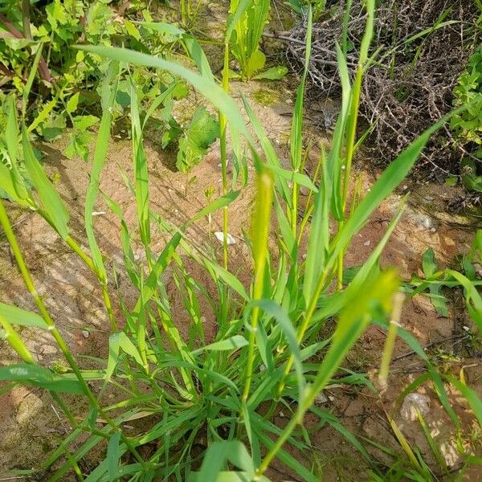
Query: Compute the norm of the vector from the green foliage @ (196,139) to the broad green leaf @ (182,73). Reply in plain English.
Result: 0.512 m or so.
